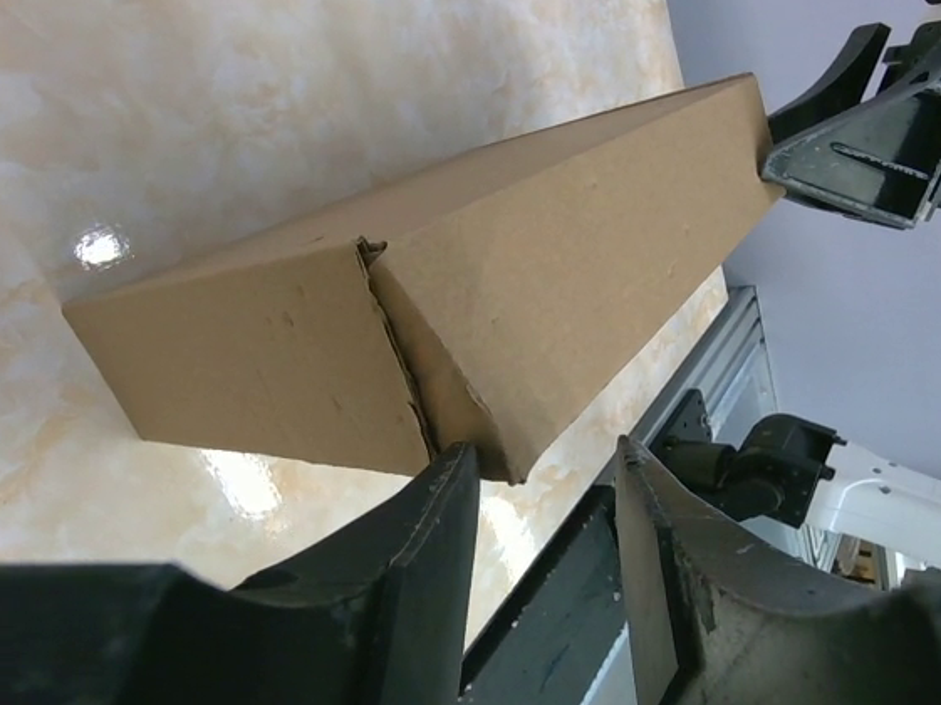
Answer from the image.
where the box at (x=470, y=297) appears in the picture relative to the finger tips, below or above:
above
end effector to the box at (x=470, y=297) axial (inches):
1.0
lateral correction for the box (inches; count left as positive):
+0.7
